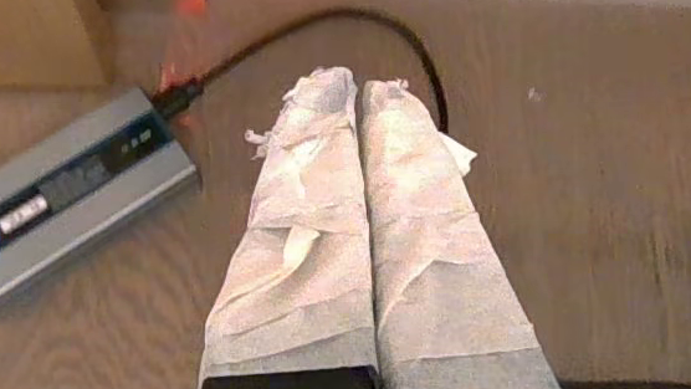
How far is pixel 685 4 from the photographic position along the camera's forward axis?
85.6 cm

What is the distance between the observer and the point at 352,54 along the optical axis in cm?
79.9

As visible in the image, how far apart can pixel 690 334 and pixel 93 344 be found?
0.519 metres

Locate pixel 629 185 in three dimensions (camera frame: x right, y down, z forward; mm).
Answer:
(263, -10, 787)

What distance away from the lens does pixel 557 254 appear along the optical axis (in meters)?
0.758

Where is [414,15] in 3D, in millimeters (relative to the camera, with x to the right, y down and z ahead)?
(69, -183, 826)

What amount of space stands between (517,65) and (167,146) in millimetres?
357

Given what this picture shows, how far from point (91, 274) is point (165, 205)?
0.090 m

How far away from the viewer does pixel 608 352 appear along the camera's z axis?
28.89 inches

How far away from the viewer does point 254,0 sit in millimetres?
816

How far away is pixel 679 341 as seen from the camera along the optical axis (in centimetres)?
74.2

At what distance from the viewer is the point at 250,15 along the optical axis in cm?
81.0

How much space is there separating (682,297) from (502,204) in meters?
0.175

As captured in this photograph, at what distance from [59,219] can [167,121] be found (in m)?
0.127

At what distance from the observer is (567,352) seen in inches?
28.68

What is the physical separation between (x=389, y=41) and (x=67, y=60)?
1.033ft

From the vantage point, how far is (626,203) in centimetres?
78.1

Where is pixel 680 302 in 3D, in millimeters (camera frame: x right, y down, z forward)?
(294, 94, 754)
